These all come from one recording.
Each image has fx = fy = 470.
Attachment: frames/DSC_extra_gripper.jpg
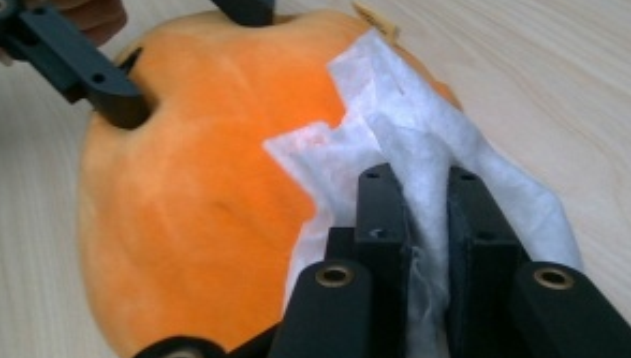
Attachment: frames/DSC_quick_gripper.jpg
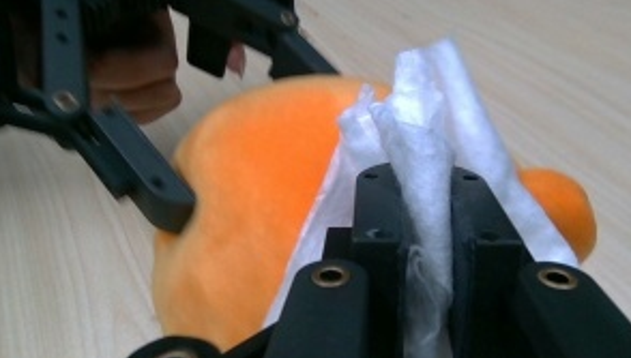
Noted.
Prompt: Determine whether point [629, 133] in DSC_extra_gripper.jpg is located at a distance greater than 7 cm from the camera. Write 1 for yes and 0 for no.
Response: 1

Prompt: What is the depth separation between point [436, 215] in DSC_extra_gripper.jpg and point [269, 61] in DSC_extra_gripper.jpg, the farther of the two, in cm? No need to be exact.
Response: 5 cm.

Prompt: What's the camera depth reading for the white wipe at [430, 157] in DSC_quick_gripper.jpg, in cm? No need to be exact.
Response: 9 cm.

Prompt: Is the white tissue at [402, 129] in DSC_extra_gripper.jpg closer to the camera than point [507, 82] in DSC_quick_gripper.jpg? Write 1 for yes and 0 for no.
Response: 1

